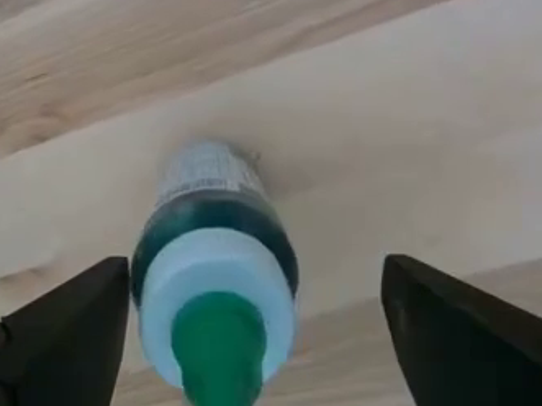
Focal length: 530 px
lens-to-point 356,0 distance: 167 millimeters
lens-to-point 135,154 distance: 190 millimeters
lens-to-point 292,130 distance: 182 millimeters
